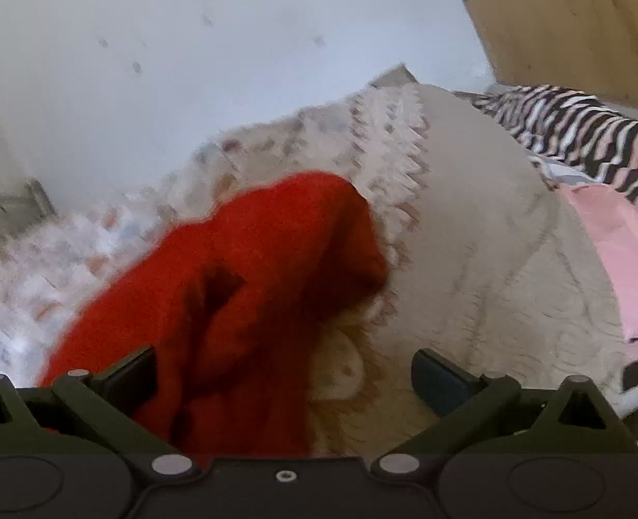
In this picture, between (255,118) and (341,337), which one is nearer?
(341,337)

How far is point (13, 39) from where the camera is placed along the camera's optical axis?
1388 mm

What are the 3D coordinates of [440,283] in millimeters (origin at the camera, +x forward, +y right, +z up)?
(203, 66, -13)

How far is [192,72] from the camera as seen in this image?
1.45 m

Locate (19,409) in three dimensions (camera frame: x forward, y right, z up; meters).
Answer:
(0.058, -0.062, -0.032)

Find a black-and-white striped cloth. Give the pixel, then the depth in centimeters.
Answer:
(593, 131), 35.6 centimeters

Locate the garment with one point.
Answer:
(261, 274)

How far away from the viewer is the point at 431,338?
0.17 m

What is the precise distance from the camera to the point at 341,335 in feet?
0.61

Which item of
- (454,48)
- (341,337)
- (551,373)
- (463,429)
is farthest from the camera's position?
(454,48)

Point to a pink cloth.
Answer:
(619,264)

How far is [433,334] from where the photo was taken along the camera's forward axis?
0.17m

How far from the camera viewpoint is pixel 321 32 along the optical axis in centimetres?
133.8

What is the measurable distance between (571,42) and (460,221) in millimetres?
787

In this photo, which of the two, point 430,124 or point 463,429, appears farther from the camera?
point 430,124

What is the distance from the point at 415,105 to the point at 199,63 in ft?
3.92

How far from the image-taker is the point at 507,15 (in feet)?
2.99

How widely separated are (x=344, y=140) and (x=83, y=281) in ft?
1.81

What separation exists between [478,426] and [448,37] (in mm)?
1580

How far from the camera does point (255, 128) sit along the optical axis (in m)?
0.82
